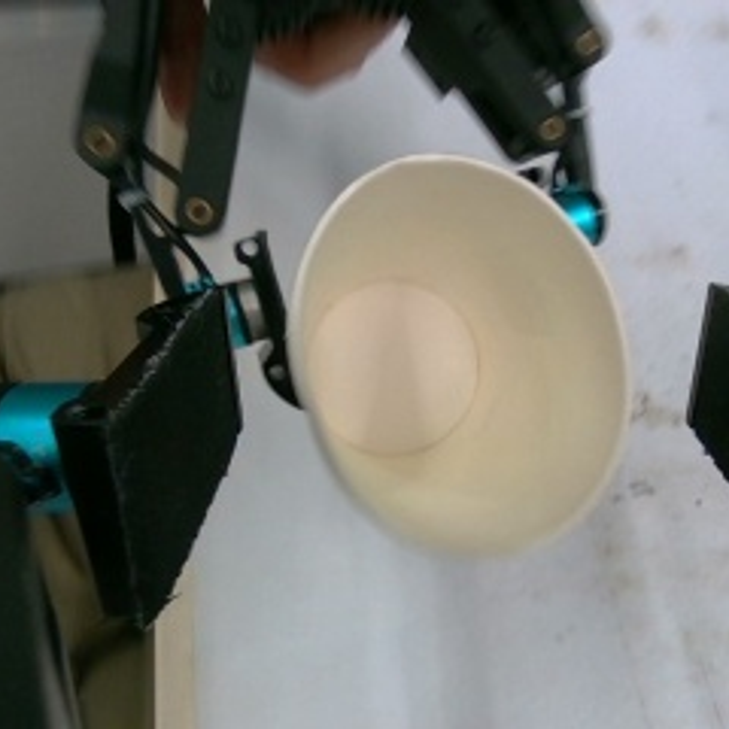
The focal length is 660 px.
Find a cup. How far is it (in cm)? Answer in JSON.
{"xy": [460, 356], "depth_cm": 16.8}
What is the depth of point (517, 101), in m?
0.157
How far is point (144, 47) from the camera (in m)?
0.140
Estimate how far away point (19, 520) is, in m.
0.061
